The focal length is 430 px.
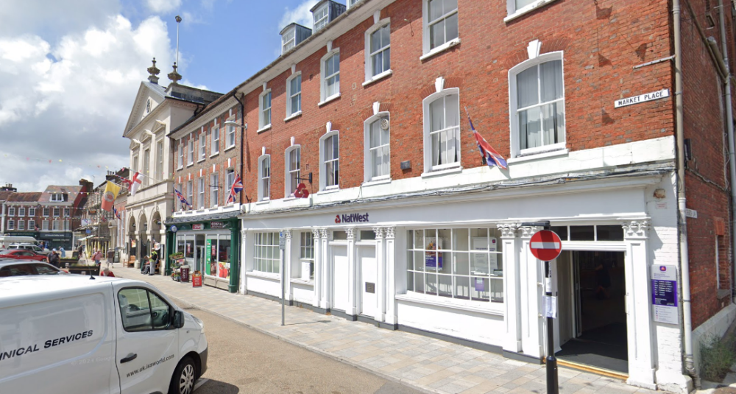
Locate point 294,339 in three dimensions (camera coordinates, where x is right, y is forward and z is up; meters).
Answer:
(-1.80, 10.61, -3.50)

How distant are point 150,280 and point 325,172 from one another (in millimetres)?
16114

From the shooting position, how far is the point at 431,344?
32.8 ft

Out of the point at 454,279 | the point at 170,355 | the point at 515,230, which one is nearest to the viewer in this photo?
the point at 170,355

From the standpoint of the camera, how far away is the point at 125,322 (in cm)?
532

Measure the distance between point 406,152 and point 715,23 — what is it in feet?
29.4

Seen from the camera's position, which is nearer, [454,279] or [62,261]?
[454,279]

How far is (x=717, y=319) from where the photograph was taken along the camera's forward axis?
8.70m

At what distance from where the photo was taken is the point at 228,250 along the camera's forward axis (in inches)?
812

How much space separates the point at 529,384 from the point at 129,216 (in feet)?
120

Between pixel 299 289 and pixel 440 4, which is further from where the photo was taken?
pixel 299 289

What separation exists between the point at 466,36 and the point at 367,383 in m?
7.97

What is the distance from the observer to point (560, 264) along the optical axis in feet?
31.0

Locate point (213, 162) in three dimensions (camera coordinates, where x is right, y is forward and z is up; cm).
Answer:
(-818, 2288, 184)

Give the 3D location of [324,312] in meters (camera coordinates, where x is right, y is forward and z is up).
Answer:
(-1.39, 13.96, -3.74)

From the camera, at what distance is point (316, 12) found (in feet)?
58.1

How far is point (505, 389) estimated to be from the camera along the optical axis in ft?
23.1

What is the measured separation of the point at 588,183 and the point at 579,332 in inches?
167

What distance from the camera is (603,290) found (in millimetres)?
13969

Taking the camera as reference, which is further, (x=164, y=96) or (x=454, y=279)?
(x=164, y=96)

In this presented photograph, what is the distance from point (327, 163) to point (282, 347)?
22.3ft

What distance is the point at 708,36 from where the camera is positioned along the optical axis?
1034 centimetres

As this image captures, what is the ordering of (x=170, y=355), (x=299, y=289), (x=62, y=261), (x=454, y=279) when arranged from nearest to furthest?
1. (x=170, y=355)
2. (x=454, y=279)
3. (x=299, y=289)
4. (x=62, y=261)
